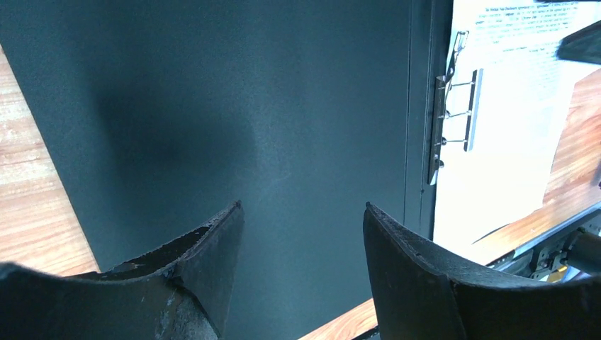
what is distance between pixel 17,156 and pixel 191,120
Answer in centimetres. No need to be exact.

That's roughly 8 centimetres.

Pixel 17,156 — depth? Answer in centimetres. No need to be exact.

Maybe 14 centimetres.

Pixel 34,83 from pixel 208,70, distance? Answer in centimetres. No need to be exact.

8 centimetres

